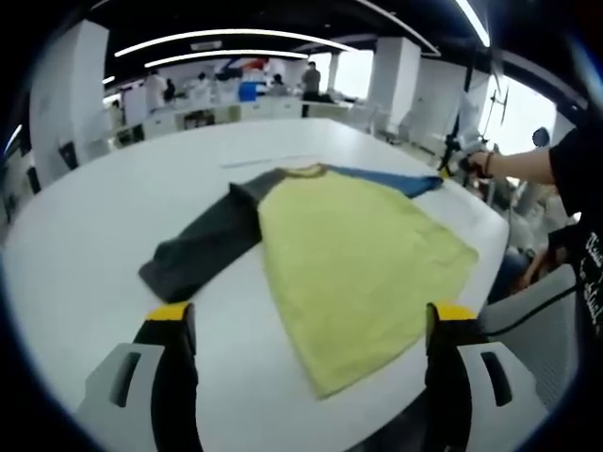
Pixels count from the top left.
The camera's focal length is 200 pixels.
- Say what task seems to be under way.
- Probably folding or flattening a shirt
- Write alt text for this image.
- A multicoloured shirt spread on a white table, seen from a gripper's camera.
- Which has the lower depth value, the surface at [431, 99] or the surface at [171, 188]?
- The surface at [171, 188]
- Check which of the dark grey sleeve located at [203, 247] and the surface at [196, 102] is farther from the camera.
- The surface at [196, 102]
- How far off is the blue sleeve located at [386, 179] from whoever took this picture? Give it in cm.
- Approx. 49.4 centimetres
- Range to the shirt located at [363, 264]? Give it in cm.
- Approx. 26.5 centimetres
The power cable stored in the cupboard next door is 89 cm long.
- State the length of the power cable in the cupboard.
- 89 cm
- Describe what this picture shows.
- A yellow-green shirt with one dark grey sleeve and one blue sleeve lies on a white table in front of two gripper fingers, with people and desks in a bright office-like room behind.
